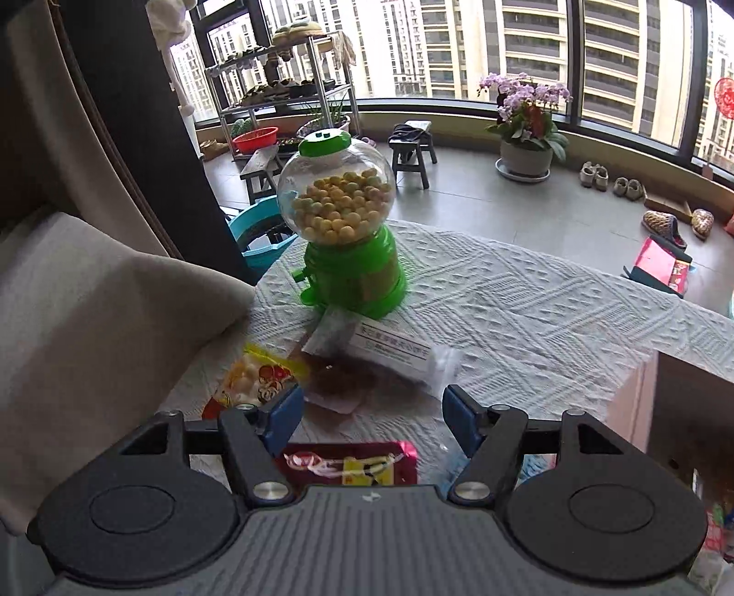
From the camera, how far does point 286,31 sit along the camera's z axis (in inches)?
51.07

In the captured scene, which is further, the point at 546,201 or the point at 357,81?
the point at 357,81

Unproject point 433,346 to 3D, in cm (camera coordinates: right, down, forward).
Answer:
(4.7, 2.7, 25.4)

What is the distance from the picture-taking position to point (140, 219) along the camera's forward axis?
49.2 cm

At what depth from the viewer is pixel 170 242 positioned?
645 mm

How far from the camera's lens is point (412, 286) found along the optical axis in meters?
0.303

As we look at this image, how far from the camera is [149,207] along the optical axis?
57.3 centimetres

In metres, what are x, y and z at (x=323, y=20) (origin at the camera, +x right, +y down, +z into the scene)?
(-0.296, -1.816, 1.562)

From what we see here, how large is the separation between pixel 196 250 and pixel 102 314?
651mm

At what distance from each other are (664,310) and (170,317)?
43.8 cm

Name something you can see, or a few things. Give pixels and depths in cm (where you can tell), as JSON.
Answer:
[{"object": "clear packet", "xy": [392, 350]}, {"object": "green dispenser", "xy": [349, 229], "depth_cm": 23.3}]

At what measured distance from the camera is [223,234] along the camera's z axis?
894 millimetres

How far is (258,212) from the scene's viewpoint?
4.153 feet

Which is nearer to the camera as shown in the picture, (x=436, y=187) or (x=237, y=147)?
(x=436, y=187)

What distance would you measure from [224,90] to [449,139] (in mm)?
1784

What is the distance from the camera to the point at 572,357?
0.226 meters

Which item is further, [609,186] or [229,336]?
[609,186]

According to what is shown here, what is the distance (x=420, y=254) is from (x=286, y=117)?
2.330m
